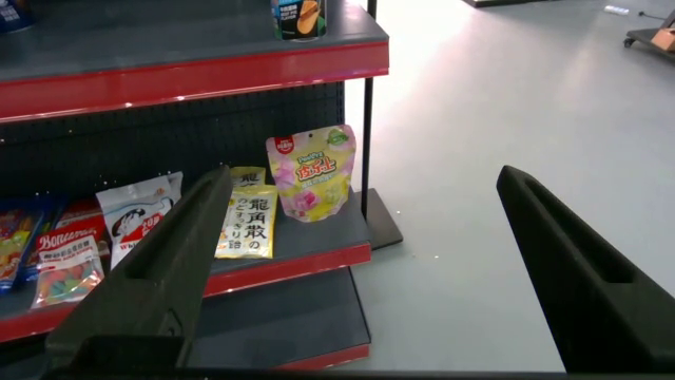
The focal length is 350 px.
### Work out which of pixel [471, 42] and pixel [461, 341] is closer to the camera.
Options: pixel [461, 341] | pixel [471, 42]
pixel [461, 341]

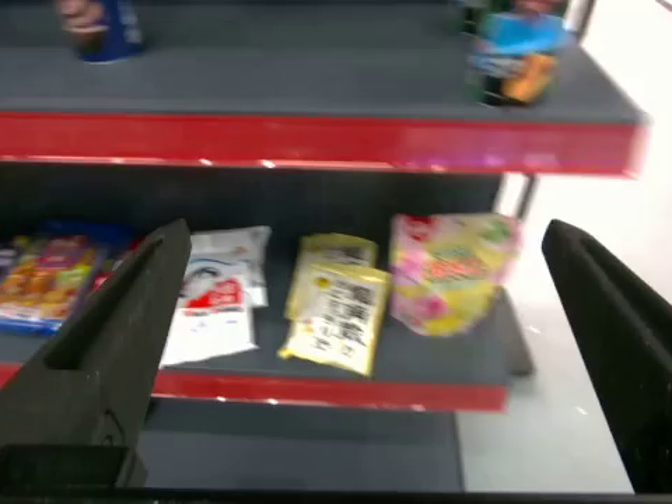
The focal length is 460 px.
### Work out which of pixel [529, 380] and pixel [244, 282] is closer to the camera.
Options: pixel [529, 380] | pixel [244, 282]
pixel [244, 282]

